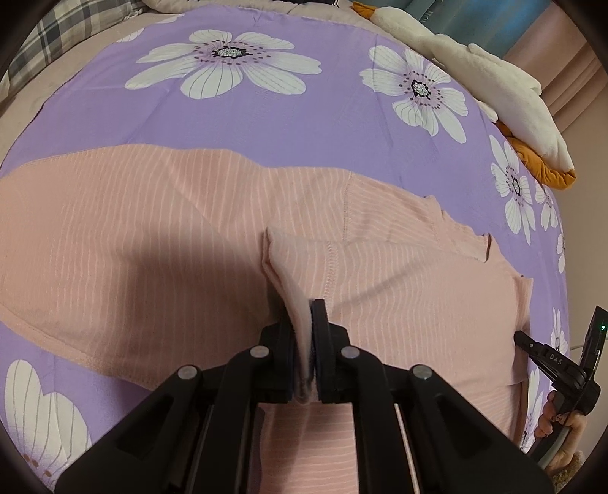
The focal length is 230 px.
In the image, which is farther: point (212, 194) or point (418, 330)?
point (418, 330)

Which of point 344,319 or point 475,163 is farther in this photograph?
point 475,163

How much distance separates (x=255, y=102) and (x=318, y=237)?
0.145 meters

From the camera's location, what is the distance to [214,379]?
65 mm

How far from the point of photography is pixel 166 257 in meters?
0.103

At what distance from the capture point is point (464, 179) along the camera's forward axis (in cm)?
26.9

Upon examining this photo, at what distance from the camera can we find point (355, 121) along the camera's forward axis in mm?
225

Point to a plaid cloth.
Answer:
[68,34]

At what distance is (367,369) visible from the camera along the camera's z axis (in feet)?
0.216

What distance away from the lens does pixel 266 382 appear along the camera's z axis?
6.6 cm

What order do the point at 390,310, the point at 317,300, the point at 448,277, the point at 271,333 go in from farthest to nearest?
the point at 448,277
the point at 390,310
the point at 317,300
the point at 271,333

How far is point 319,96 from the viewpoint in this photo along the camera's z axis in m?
0.224

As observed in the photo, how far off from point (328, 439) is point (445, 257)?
17.1 centimetres

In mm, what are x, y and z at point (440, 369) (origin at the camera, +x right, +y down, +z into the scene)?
(101, 90, 135)

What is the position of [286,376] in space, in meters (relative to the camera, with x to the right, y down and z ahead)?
(-0.006, 0.041, 0.067)

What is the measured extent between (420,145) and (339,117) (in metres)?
0.119

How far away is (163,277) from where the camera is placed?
0.101m

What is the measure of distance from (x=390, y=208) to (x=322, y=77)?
0.213 m
